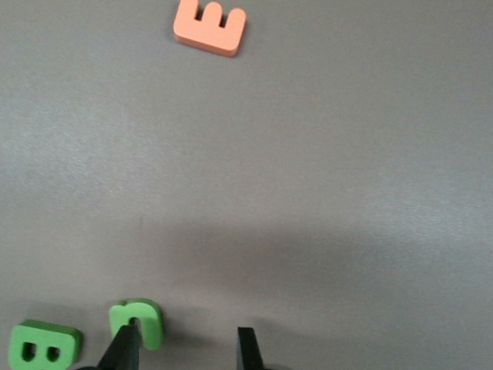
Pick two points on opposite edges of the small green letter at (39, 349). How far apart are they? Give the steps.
Physical size ≈ 3.2 cm
Edges: (10, 343), (76, 357)
Apparent size = √((76 - 10)² + (357 - 343)²) = 67 px
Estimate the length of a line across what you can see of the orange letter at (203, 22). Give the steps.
Physical size ≈ 3.2 cm
Edges: (176, 14), (241, 35)
Apparent size = √((241 - 176)² + (35 - 14)²) = 68 px
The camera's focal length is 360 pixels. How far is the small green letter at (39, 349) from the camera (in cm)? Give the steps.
Depth = focal length × physical size / apparent size = 360 × 3.2 / 67 = 17.2 cm
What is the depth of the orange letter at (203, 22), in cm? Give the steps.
Depth = focal length × physical size / apparent size = 360 × 3.2 / 68 = 16.9 cm
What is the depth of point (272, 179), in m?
0.180
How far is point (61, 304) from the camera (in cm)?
18.0
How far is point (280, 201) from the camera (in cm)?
18.0
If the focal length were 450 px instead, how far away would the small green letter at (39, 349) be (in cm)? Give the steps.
Depth = focal length × physical size / apparent size = 450 × 3.2 / 67 = 21.5 cm
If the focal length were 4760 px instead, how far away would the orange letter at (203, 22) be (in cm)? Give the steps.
Depth = focal length × physical size / apparent size = 4760 × 3.2 / 68 = 224.0 cm
